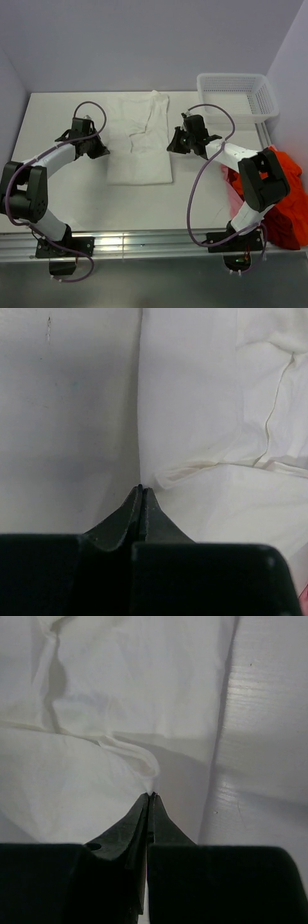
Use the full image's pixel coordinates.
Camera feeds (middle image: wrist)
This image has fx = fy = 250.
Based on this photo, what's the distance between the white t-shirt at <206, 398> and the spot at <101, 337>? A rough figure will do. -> Roughly 9 cm.
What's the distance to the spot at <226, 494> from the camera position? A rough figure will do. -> Roughly 25 cm.
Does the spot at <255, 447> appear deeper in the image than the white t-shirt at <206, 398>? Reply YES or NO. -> YES.
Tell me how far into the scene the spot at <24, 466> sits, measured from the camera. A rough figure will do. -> Roughly 16 cm.
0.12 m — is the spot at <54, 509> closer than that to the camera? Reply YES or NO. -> NO.
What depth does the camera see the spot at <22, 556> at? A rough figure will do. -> Roughly 3 cm.
